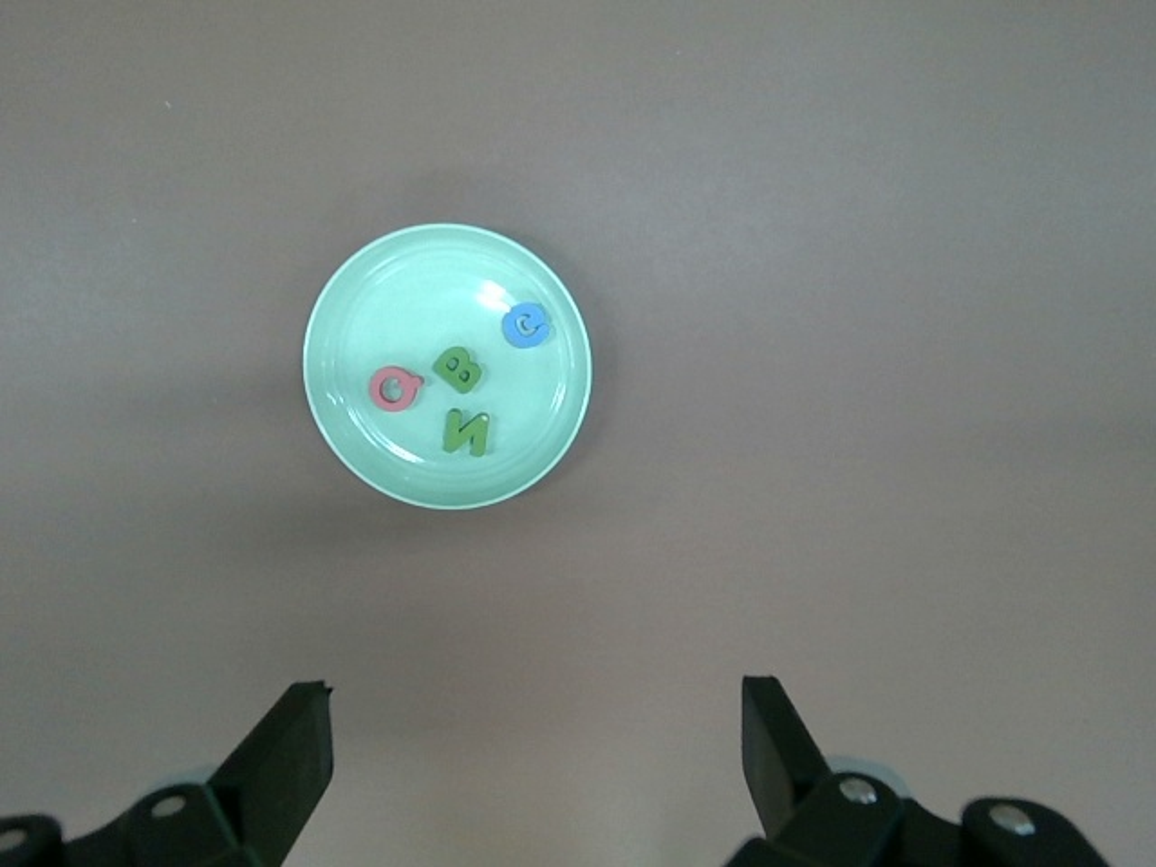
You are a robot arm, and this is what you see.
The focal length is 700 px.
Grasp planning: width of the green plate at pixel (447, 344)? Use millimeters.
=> 197mm
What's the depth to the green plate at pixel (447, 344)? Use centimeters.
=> 50cm
